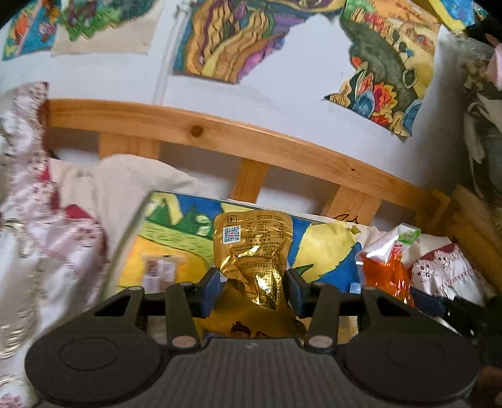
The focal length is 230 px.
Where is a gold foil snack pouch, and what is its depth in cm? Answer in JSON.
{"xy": [251, 243], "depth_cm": 16.1}
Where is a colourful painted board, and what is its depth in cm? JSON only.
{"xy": [401, 74], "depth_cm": 35.6}
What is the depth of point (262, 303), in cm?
13.4
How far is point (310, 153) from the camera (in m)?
0.381
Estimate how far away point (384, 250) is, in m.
0.173
